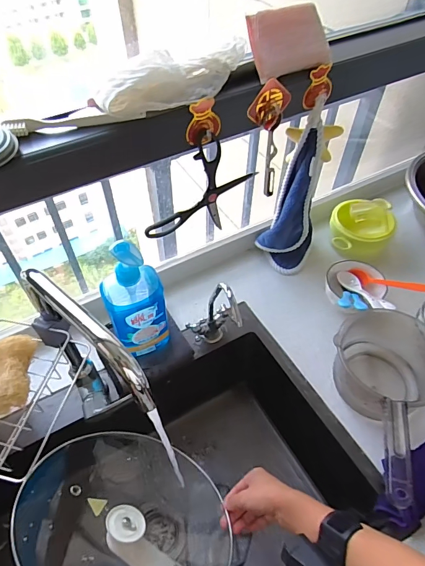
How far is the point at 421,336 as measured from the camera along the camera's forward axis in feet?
2.149

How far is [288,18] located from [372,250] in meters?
0.459

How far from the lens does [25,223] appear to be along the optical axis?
74.4 centimetres

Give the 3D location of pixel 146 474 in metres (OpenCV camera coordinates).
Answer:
(-0.103, 0.297, 0.592)

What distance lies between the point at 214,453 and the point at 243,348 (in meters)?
0.219

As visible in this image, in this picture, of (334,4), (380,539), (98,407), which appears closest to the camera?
(380,539)

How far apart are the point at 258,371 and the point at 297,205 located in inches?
13.43

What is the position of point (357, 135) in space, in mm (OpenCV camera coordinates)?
(406, -415, 1090)

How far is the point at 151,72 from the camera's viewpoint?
457 millimetres

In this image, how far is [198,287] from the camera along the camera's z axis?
0.810 meters

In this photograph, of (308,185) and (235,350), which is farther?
(235,350)

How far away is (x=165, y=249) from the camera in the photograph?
1.035 meters

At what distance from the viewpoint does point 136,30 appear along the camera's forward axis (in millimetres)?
2296

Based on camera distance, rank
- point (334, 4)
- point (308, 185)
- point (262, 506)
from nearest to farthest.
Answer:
point (262, 506), point (308, 185), point (334, 4)

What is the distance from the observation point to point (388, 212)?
0.801 m

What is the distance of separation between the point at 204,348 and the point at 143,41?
2321mm

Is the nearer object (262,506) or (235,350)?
(262,506)

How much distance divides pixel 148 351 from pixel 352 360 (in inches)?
14.04

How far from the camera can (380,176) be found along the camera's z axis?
893 millimetres

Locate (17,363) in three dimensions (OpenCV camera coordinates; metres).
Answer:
(-0.235, 0.098, 0.451)

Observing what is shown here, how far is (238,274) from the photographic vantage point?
0.824 meters

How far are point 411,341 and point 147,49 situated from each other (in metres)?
2.408

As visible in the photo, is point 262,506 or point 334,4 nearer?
point 262,506
